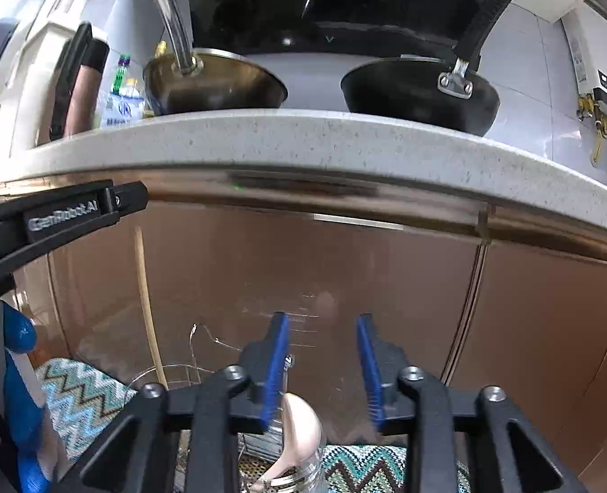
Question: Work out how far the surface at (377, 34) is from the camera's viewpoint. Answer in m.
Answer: Around 0.598 metres

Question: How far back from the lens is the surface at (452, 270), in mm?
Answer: Around 210 millimetres

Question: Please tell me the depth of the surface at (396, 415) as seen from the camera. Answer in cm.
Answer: Around 6.1 centimetres

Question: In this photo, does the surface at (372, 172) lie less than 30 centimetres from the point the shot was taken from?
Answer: Yes

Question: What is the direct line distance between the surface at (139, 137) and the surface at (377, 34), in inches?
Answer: Around 28.3 inches

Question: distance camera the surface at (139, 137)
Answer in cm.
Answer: Around 22.6 centimetres

